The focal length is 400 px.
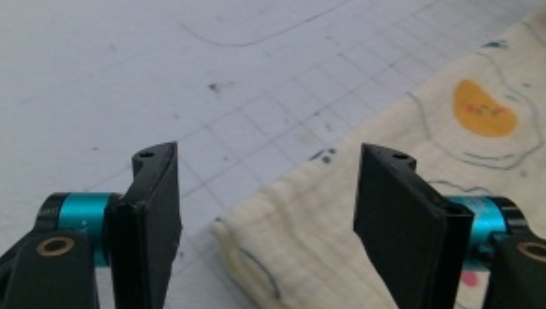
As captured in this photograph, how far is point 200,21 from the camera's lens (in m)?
0.229

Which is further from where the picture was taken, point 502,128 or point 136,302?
point 502,128

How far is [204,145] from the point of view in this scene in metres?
0.175

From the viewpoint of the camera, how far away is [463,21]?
0.291 meters

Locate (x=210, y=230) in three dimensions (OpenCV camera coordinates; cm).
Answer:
(-2.4, 2.9, 15.0)

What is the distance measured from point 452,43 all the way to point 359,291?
0.624 ft

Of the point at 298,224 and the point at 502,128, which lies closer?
the point at 298,224

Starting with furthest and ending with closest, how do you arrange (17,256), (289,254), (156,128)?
(156,128) → (289,254) → (17,256)

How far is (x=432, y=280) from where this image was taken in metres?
0.075

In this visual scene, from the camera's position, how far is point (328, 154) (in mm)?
170

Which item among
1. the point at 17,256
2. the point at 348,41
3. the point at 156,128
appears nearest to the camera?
the point at 17,256

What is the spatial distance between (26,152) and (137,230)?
11.2 cm

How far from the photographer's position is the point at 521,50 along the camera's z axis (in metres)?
0.265

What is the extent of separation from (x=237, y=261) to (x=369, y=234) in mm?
53

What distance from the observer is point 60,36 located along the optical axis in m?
0.197

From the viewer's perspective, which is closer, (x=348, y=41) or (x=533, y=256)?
(x=533, y=256)

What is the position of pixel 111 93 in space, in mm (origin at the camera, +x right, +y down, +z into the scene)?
(-75, -29, 181)

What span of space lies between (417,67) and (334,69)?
5.3 cm

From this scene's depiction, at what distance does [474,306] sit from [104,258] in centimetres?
13.9

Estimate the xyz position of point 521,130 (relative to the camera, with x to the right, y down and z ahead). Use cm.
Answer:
(13.0, -1.3, 22.6)

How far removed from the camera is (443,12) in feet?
0.959

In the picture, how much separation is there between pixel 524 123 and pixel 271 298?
178 millimetres

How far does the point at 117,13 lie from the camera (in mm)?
217
